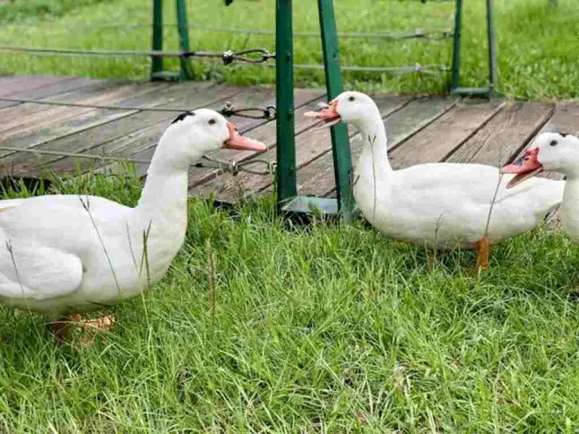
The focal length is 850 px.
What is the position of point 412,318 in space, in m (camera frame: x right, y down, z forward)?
(0.33, 0.27, 2.25)

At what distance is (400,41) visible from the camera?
6383 millimetres

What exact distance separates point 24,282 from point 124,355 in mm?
309

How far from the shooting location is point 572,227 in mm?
2375

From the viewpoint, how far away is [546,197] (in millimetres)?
2521

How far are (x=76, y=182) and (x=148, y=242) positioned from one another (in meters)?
1.17

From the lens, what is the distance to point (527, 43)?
595 cm

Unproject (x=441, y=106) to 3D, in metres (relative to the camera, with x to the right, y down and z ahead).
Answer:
(0.87, -0.63, 4.87)

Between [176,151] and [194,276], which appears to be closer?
[176,151]

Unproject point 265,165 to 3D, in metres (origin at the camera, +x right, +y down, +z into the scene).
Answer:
(-0.11, -0.23, 3.81)

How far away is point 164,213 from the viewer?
2.22 m

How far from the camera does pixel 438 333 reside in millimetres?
2217

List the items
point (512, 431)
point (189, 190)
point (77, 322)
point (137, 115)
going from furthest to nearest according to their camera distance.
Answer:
1. point (137, 115)
2. point (189, 190)
3. point (77, 322)
4. point (512, 431)

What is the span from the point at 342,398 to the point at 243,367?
261 millimetres

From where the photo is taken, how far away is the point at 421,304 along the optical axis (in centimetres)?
237

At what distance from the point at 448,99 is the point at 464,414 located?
340 centimetres

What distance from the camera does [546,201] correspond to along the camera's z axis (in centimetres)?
252

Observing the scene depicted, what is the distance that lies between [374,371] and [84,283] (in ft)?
2.47

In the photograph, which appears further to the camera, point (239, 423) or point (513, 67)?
point (513, 67)

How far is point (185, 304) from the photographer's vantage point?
2389mm

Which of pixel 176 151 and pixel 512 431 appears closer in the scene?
pixel 512 431

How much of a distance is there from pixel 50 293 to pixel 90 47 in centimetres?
529

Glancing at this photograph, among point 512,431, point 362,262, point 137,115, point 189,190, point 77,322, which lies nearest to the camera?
point 512,431
